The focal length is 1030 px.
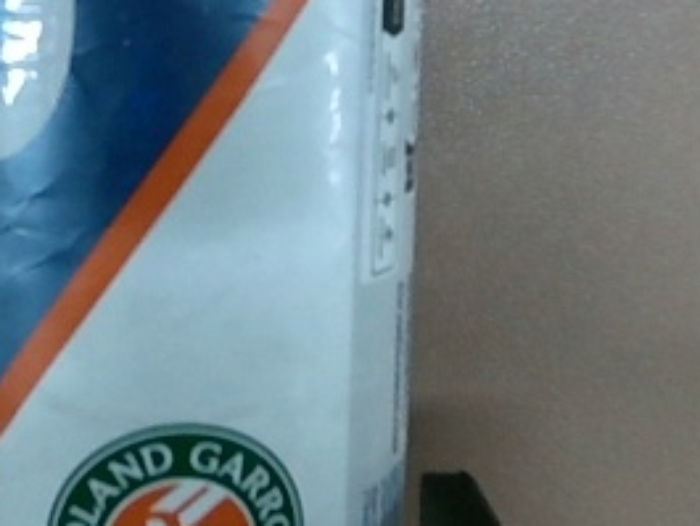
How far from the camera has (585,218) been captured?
0.622 feet

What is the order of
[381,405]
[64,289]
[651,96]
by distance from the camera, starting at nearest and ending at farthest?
[64,289] → [381,405] → [651,96]

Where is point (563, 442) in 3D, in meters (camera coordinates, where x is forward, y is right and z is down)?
(0.199, 0.038, 0.032)

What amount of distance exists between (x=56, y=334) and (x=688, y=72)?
0.124 metres

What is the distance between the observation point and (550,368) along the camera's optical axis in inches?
7.70

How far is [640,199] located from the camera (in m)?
0.190

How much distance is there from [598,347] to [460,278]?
2.8 centimetres

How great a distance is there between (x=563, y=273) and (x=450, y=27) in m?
0.048

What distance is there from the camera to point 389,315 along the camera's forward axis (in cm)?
13.3

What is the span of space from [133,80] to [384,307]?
1.73 inches

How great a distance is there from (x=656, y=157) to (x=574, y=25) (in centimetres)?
2.7

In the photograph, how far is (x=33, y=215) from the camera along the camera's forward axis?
0.109 metres

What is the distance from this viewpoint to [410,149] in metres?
0.136

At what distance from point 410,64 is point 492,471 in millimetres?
94

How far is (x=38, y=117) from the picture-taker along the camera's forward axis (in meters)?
0.107

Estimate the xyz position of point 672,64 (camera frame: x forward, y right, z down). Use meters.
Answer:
(0.185, 0.055, -0.035)

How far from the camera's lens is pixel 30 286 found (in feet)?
0.365

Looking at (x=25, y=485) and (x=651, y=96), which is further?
(x=651, y=96)

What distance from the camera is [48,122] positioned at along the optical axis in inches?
4.20

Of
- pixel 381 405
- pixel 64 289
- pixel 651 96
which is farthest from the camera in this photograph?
pixel 651 96

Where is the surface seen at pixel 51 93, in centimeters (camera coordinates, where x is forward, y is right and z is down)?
(10.6, -3.2, -1.8)

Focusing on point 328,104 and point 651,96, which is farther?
point 651,96
